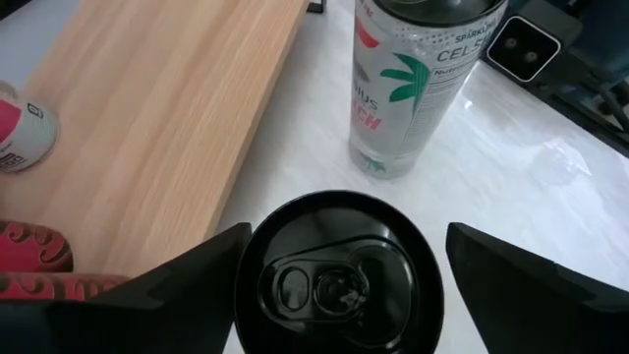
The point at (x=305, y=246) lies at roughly 9.1cm from the camera.
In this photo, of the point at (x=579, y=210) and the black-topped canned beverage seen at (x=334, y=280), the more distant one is the point at (x=579, y=210).
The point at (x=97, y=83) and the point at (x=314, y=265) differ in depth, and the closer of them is the point at (x=314, y=265).
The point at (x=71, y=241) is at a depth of 20.6cm.
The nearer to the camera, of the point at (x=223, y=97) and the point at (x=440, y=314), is the point at (x=440, y=314).
